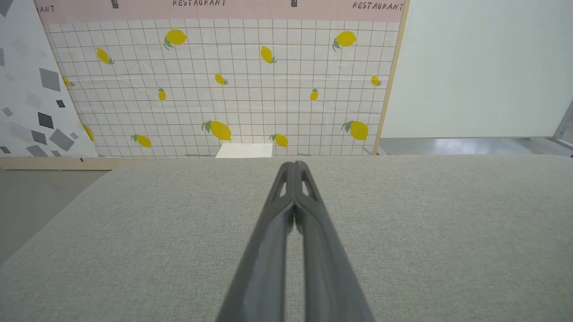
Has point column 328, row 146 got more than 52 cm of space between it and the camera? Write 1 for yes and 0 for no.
1
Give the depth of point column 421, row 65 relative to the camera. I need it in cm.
The depth is 96 cm.
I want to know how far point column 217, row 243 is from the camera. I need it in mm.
It's 256 mm away.
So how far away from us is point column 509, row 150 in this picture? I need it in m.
Close to 1.20 m.
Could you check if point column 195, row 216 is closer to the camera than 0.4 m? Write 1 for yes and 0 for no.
1
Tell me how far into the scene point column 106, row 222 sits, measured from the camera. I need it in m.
Roughly 0.29 m.
